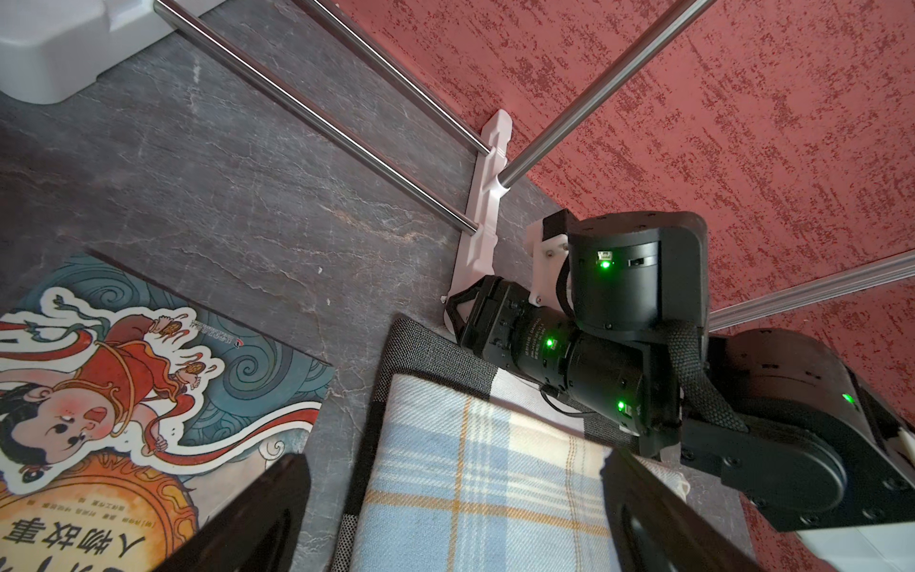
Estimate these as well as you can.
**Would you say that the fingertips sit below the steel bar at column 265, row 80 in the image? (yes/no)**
yes

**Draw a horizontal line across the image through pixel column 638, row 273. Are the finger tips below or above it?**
below

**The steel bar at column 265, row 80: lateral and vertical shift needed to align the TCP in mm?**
191 mm left, 113 mm up

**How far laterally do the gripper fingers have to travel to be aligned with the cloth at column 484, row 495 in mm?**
26 mm right

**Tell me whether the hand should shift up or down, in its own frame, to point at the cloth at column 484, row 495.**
down

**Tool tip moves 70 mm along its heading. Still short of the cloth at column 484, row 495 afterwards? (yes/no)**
yes

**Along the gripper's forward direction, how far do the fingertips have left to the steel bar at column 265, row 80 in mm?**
315 mm

